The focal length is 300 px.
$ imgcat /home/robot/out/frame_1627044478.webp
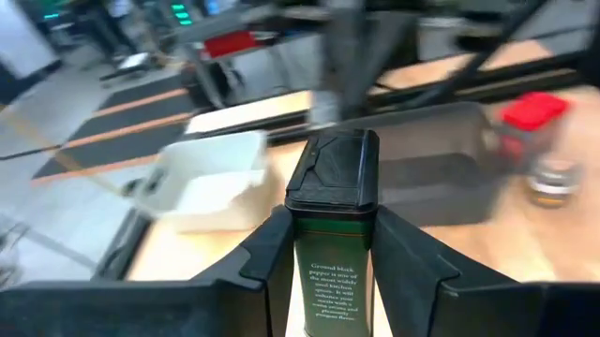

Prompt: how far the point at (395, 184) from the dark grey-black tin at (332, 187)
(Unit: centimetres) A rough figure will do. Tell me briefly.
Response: Looks like 35 cm.

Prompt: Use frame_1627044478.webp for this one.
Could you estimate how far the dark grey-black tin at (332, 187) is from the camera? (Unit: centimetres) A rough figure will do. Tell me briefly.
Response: Roughly 10 cm from the viewpoint.

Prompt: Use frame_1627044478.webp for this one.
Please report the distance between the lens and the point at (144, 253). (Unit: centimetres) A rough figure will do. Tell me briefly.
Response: Close to 48 cm.

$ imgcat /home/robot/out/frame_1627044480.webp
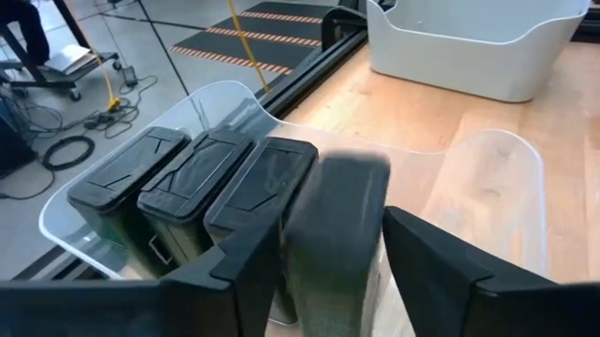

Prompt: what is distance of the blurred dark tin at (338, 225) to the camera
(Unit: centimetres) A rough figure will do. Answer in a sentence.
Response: It's about 10 cm away.

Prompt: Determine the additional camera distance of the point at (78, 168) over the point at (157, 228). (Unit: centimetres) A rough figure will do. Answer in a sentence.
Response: I'd say 160 cm.

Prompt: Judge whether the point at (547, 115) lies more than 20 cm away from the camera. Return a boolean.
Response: true

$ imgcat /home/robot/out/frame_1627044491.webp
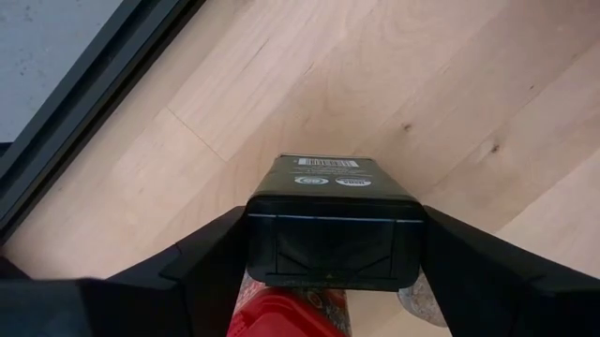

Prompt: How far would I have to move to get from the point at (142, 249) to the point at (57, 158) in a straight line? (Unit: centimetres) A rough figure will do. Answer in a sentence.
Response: I'd say 7 cm.

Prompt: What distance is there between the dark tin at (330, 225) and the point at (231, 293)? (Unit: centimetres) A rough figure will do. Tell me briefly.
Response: Looks like 3 cm.

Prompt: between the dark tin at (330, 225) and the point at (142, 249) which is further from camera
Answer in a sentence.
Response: The point at (142, 249) lies farther out.

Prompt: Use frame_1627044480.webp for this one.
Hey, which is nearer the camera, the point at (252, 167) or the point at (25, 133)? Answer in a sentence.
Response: The closer one is the point at (252, 167).

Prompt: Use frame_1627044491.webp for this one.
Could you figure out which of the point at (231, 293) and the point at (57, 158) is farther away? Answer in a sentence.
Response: My answer is the point at (57, 158).

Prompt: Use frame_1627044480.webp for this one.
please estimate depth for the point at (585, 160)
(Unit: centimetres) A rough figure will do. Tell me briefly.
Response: Close to 23 cm.

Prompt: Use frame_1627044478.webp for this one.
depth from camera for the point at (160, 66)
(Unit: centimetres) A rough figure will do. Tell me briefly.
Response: Looks like 393 cm.

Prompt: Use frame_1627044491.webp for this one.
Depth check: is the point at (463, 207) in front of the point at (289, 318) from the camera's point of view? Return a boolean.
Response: false

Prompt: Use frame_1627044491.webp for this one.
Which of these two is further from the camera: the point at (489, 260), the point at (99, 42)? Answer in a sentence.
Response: The point at (99, 42) is more distant.

